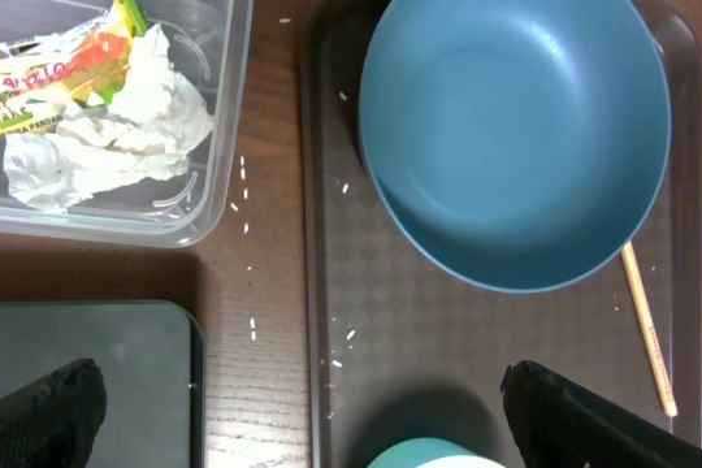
The gripper should point straight at the white tissue @ (122,143). How far must it move in each in-plane direction, in cm?
9.0 cm left, 2.1 cm up
Looking at the image, is the brown tray @ (406,378) situated on the gripper's left or right?
right
Is the white tissue @ (122,143) still farther away than 30 cm along the line the tool tip is pointing?
nope
